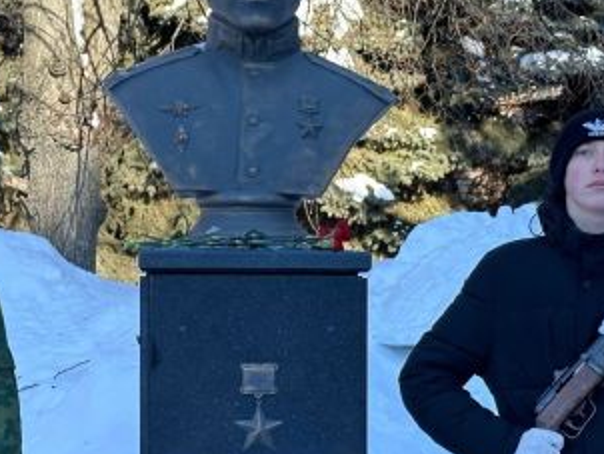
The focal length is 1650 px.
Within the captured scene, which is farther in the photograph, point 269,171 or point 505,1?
point 505,1

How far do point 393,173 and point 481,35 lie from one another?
57.7 inches

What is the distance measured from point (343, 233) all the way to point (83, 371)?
267 cm

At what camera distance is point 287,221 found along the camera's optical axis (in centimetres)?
436

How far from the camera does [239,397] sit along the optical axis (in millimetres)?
4089

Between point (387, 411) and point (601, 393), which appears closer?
point (601, 393)

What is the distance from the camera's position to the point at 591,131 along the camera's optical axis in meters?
3.73

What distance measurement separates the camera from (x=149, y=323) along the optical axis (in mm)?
4076

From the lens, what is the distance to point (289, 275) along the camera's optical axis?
162 inches

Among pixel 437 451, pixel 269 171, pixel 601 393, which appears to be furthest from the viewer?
pixel 437 451

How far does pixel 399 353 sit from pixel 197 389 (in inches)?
130

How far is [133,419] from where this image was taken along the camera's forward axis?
6.65 meters

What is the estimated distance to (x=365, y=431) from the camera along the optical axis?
4.12 metres

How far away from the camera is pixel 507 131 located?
14.3m

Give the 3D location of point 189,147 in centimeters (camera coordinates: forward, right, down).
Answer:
(437, -30, -21)

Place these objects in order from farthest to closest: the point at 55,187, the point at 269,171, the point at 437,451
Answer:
the point at 55,187
the point at 437,451
the point at 269,171

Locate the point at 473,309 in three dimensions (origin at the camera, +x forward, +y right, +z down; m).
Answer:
(3.82, 0.40, 0.19)

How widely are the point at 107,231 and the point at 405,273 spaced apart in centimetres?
721

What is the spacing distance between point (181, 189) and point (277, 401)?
2.16ft

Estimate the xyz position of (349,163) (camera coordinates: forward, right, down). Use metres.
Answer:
(14.03, 0.40, -0.54)

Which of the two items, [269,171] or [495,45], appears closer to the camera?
[269,171]

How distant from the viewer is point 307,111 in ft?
14.4

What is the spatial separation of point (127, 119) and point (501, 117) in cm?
1027
